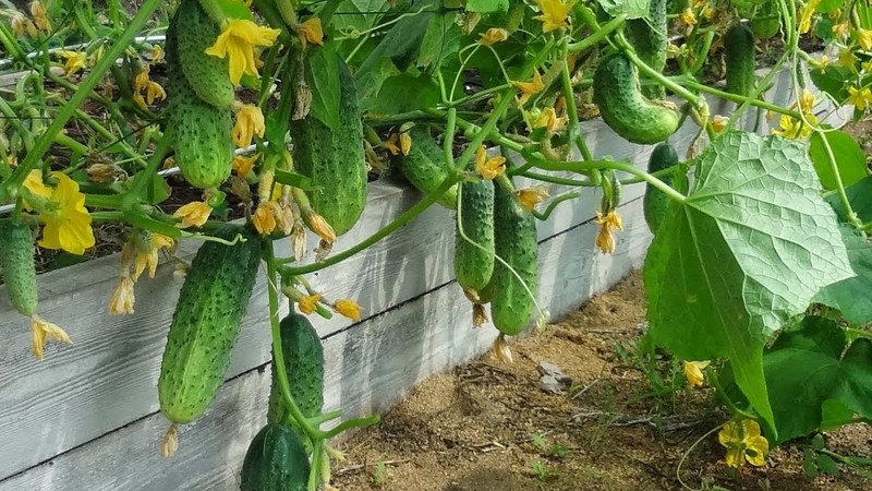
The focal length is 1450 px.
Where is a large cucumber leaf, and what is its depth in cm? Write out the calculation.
Position in the image: (742, 256)
Opposite edges: (705, 359), (782, 139)
Apparent size = √((782 - 705)² + (359 - 139)²) = 233 px
Real size ≈ 14.0 cm
Depth = focal length × real size / apparent size = 1450 × 14.0 / 233 = 87.1 cm
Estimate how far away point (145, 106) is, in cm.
105.1
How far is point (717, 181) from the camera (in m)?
0.878
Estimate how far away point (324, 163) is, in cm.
91.3
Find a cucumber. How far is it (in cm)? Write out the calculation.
Position in the image: (206, 323)
Opposite edges: (173, 421), (239, 227)
Apparent size = √((239 - 173)² + (421 - 227)²) = 205 px
Real size ≈ 12.6 cm
Depth = focal length × real size / apparent size = 1450 × 12.6 / 205 = 89.1 cm
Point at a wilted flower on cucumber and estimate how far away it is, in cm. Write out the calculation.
Position in the image: (242, 46)
Opposite edges: (228, 66), (258, 25)
Apparent size = √((258 - 228)² + (66 - 25)²) = 51 px
Real size ≈ 2.6 cm
Depth = focal length × real size / apparent size = 1450 × 2.6 / 51 = 73.9 cm
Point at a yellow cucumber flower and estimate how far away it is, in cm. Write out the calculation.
Position in the image: (67, 218)
Opposite edges: (61, 172), (70, 252)
Apparent size = √((70 - 61)² + (252 - 172)²) = 81 px
Real size ≈ 4.3 cm
Depth = focal length × real size / apparent size = 1450 × 4.3 / 81 = 77.0 cm
